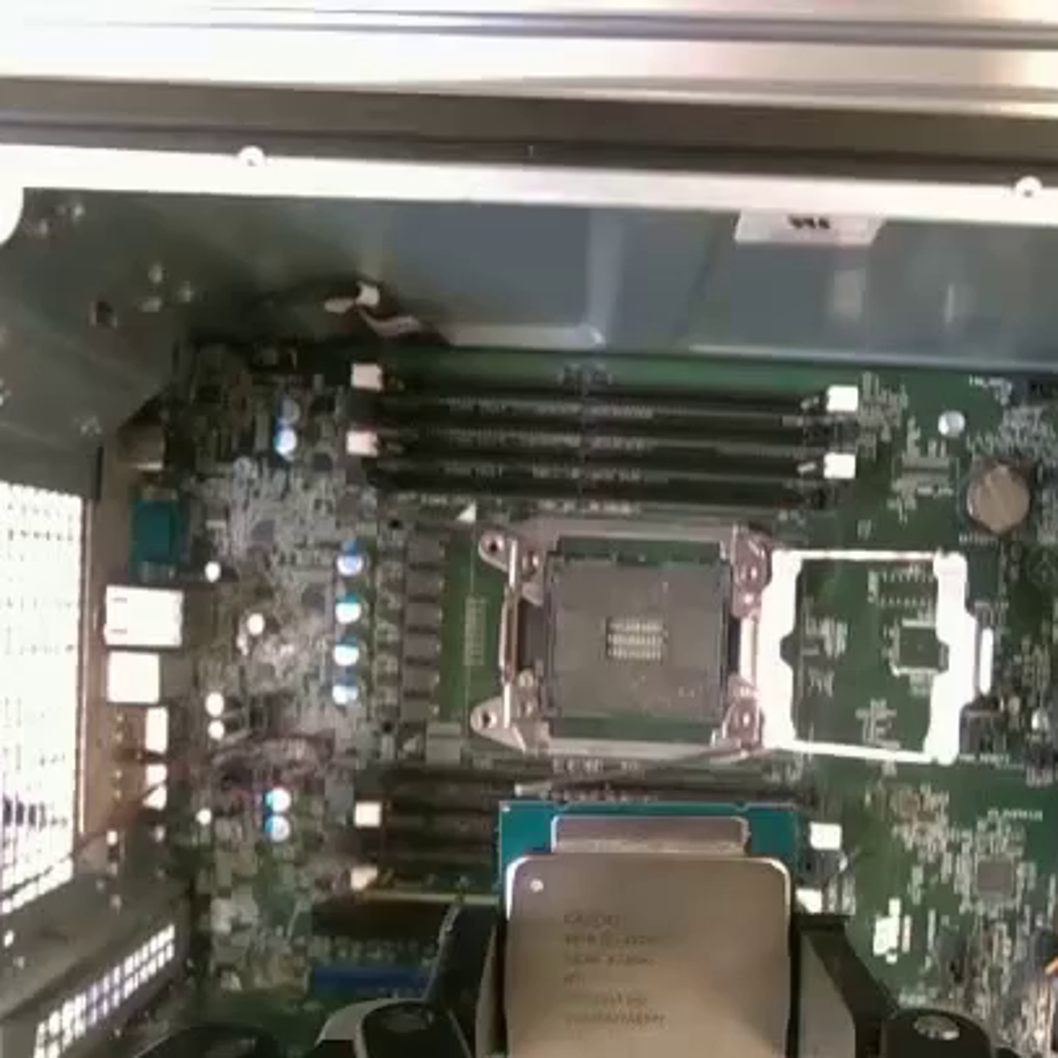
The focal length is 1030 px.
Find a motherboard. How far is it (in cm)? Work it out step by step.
Position in the image: (492, 578)
Endpoints: (190, 691), (1055, 706)
Span in pixels = √((1055 - 190)² + (706 - 691)²) = 865 px
True span ≈ 28.2 cm
Depth = focal length · true span / span in pixels = 1030 · 28.2 / 865 = 33.6 cm
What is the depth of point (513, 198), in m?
0.181
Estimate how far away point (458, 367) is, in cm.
33.1
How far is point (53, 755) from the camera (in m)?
0.286
